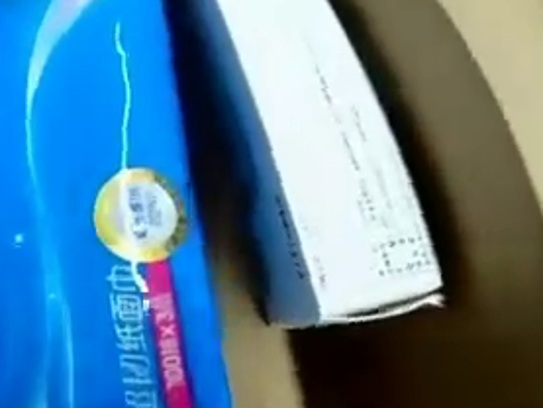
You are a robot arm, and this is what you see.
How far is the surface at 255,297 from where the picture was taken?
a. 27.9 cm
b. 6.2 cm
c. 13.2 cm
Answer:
c
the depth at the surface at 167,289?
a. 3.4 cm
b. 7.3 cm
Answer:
b
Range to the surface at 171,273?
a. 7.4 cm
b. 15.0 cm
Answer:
a
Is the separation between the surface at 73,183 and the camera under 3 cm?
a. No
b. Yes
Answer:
a
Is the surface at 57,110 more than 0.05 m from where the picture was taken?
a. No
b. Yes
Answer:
b
